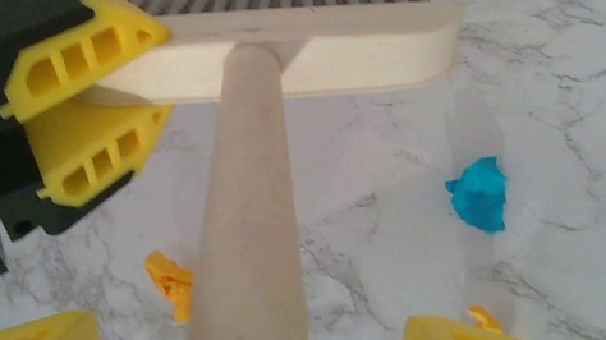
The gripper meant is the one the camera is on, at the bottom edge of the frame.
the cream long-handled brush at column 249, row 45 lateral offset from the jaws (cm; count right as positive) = -0.1
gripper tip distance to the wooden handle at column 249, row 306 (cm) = 1.0
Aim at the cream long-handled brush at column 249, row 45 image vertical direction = up
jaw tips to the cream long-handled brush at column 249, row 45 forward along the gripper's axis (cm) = 10.5
